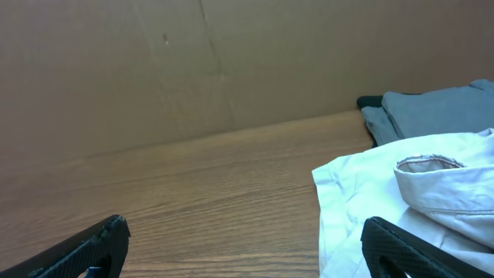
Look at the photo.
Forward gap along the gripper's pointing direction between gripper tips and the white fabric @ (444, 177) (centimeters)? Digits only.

10.6

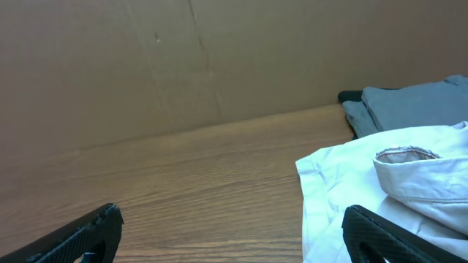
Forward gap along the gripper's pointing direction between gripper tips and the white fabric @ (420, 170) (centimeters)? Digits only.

10.5

